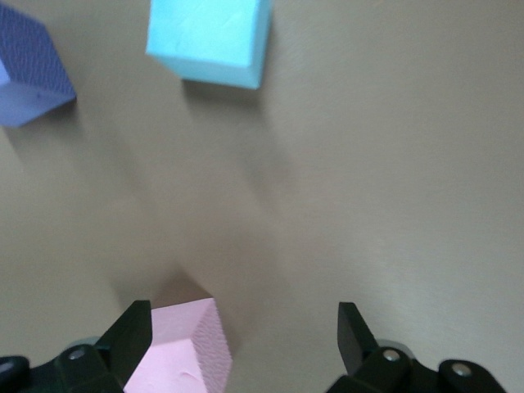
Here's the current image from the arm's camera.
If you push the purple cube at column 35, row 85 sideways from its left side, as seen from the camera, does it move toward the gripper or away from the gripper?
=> Toward the gripper
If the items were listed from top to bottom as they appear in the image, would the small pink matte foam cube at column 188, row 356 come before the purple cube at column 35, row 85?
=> No
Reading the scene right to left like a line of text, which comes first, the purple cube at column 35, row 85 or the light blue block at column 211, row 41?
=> The light blue block
